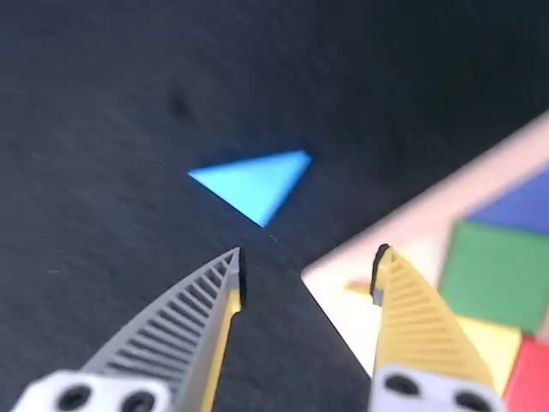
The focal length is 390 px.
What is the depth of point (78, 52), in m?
0.16
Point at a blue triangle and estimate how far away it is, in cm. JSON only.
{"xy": [254, 184], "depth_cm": 15.1}
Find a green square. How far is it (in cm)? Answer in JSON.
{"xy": [494, 281], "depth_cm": 14.2}
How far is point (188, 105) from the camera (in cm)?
15.3
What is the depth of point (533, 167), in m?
0.13
